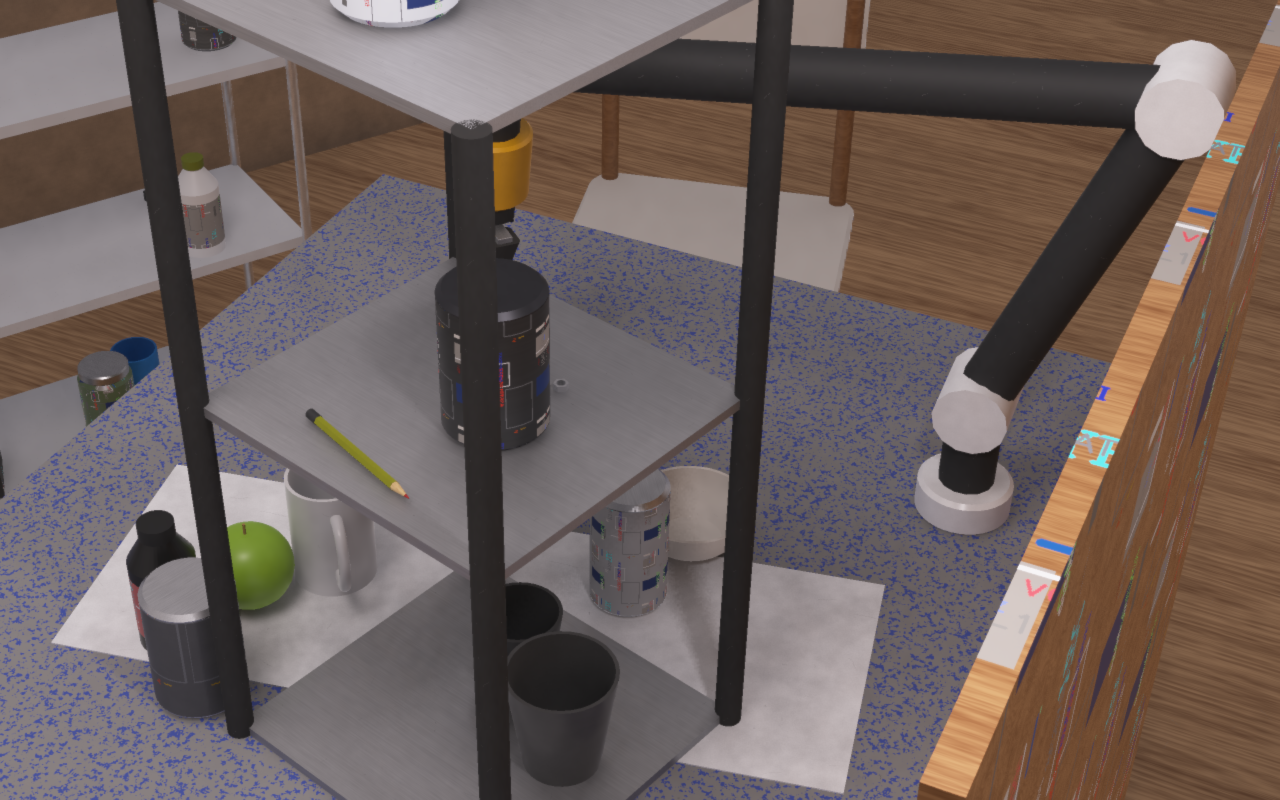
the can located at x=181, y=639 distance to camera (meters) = 1.44
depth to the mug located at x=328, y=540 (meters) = 1.58
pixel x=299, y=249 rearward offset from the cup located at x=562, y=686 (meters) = 0.60
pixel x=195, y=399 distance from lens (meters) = 1.29
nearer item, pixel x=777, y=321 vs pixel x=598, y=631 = pixel x=598, y=631
